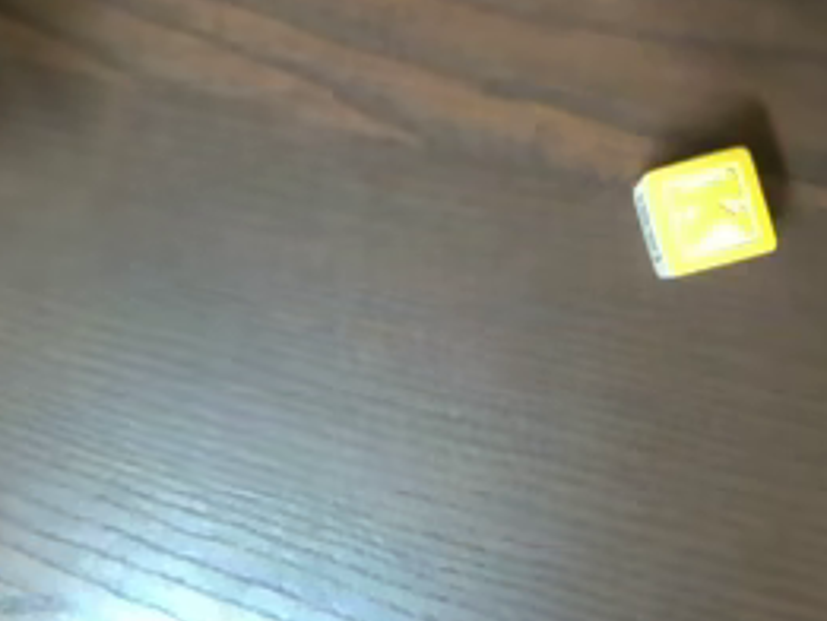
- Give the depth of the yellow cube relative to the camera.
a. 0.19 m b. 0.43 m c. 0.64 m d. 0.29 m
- d. 0.29 m
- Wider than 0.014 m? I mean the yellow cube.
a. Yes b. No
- a. Yes
